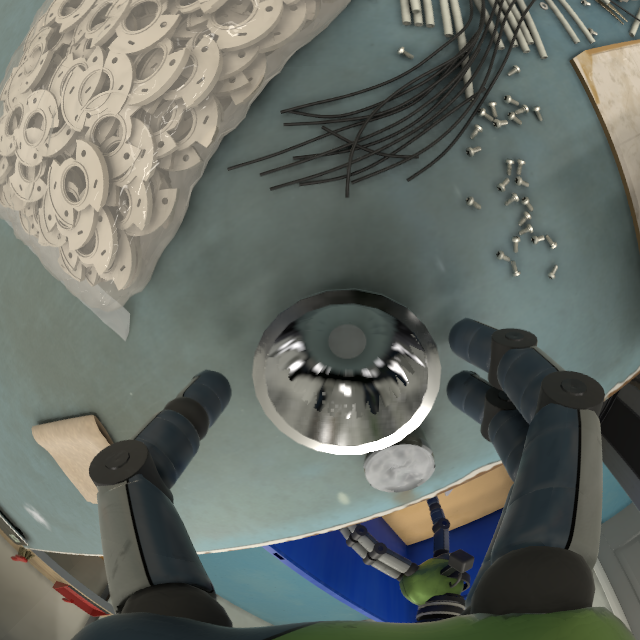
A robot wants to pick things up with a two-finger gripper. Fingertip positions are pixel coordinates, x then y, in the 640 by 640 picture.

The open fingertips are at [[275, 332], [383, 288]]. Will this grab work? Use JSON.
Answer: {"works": false, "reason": "too_narrow"}

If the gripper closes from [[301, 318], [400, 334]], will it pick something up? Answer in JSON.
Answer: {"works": false, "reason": "too_narrow"}

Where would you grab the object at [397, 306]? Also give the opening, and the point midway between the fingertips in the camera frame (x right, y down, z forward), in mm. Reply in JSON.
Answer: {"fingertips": [[252, 348], [442, 350]], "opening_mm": 90, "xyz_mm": [13, 14, 148]}

